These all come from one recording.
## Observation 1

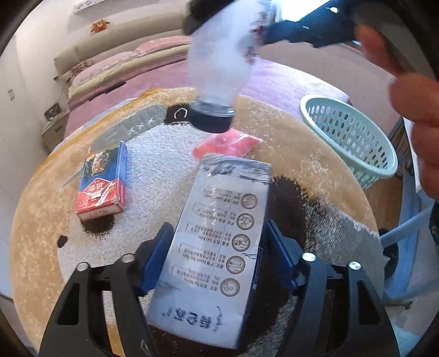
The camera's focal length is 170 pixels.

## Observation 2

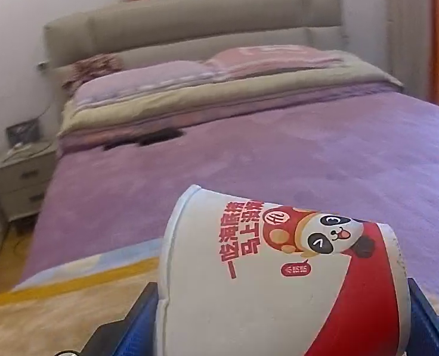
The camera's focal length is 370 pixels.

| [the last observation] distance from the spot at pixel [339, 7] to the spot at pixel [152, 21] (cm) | 125.3 |
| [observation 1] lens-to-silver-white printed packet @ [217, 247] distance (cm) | 9.2 |
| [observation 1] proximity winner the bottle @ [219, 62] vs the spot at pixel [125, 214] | bottle @ [219, 62] |
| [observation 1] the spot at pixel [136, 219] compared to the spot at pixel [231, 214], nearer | spot at pixel [231, 214] |
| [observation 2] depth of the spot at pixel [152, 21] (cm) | 195.2 |
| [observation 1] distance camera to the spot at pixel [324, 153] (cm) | 18.2 |
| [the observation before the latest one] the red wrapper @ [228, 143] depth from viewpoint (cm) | 16.3 |
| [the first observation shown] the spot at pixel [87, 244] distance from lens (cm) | 12.3 |
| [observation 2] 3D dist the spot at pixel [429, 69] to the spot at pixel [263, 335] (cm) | 253.9 |
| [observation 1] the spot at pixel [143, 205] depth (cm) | 15.0 |
